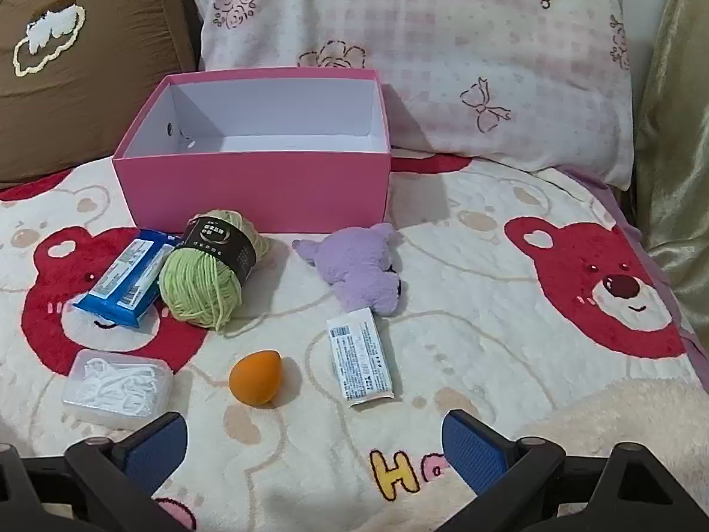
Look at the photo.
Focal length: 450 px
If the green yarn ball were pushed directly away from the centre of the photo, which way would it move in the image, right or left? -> left
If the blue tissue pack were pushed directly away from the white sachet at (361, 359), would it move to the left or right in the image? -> left
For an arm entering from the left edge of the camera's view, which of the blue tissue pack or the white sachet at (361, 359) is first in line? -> the blue tissue pack
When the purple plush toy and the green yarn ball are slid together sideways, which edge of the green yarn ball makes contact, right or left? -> right
